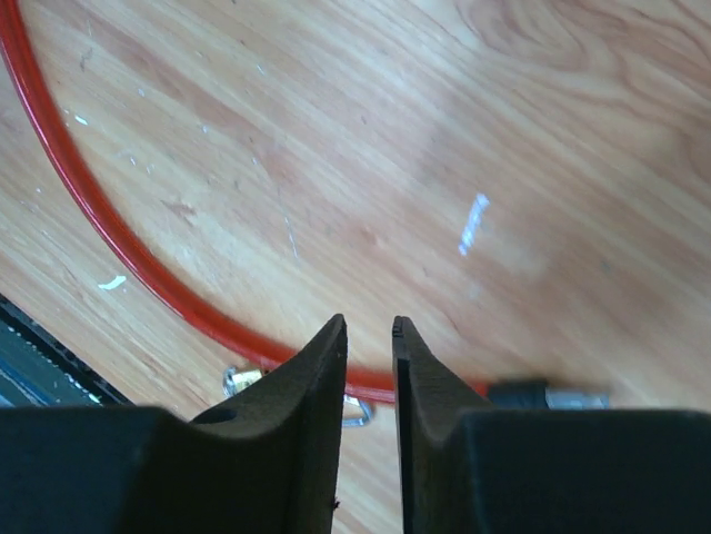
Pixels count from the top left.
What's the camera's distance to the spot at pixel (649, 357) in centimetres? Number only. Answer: 17.3
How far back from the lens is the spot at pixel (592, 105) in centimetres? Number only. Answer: 14.6
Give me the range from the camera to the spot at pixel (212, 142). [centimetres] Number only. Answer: 23.0
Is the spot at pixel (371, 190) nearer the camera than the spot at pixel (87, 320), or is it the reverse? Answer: spot at pixel (371, 190)
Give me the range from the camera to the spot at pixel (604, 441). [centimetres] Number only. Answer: 3.2
